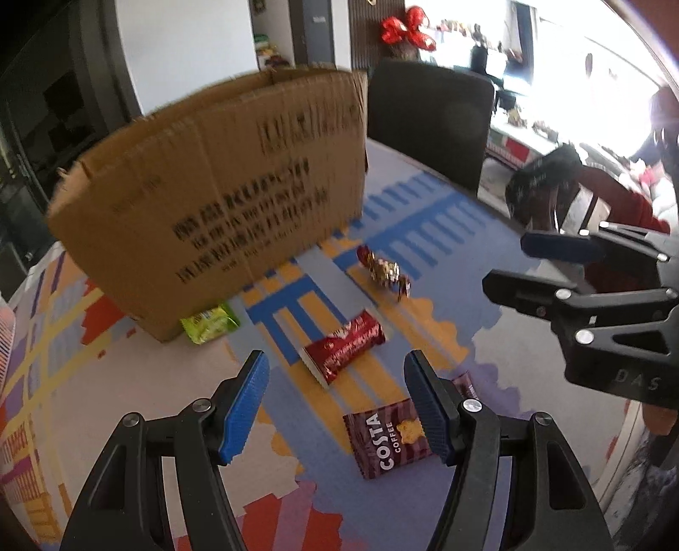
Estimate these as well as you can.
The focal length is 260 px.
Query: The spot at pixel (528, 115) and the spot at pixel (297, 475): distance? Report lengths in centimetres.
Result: Somewhere around 253.1 centimetres.
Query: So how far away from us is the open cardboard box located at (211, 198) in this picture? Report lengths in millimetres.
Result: Around 140 millimetres.
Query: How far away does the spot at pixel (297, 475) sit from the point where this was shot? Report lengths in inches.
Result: The spot at pixel (297, 475) sits about 5.2 inches away.
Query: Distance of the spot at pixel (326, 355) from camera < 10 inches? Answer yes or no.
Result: yes
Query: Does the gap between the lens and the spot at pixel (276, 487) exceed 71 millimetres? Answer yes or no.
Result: yes
